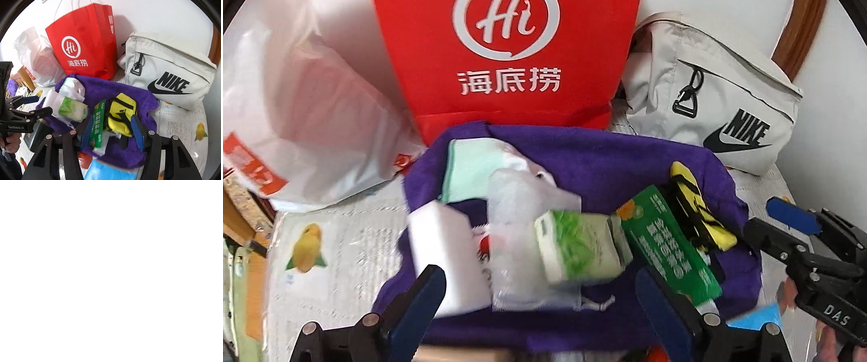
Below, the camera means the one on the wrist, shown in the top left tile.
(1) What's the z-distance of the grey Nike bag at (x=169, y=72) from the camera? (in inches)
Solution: 6.8 inches.
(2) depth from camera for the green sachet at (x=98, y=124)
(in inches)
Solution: 7.4 inches.
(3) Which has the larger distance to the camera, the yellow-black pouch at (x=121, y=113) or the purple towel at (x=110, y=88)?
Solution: The purple towel.
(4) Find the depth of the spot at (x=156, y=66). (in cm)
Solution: 18.8 centimeters.
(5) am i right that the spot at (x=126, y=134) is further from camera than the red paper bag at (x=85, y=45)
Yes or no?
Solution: No.
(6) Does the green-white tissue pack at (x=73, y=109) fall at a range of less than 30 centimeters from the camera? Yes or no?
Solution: Yes.
